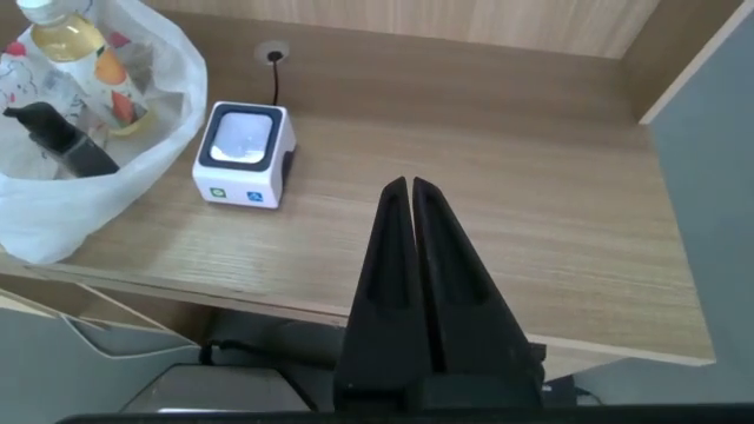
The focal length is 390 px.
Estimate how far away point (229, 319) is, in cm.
104.0
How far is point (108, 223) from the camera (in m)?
0.435
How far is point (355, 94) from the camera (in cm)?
56.4
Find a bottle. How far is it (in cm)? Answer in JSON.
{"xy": [68, 40], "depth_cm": 43.3}
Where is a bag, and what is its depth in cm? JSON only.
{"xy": [55, 211], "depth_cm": 40.6}
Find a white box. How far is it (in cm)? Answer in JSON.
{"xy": [247, 148], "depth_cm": 43.5}
